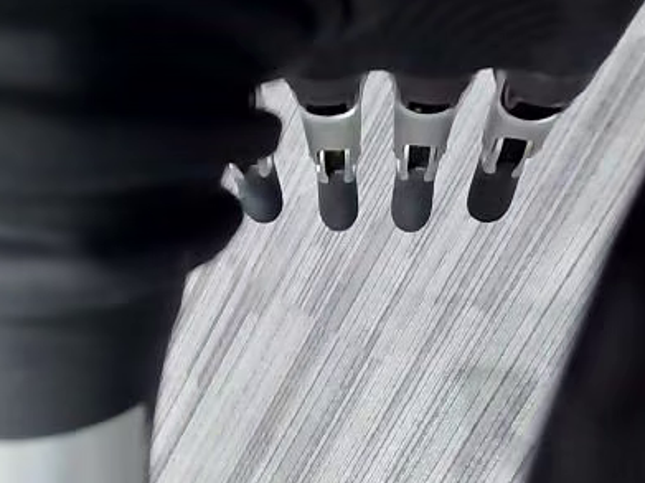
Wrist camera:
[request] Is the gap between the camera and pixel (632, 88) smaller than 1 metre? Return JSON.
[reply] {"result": true}
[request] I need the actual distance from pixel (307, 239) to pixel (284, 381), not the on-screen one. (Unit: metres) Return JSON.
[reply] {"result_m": 0.211}
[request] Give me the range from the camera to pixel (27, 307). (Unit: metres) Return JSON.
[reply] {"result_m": 0.051}
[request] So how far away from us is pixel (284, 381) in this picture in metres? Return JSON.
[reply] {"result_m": 0.707}
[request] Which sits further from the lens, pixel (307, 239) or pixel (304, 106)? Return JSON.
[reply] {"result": "pixel (307, 239)"}
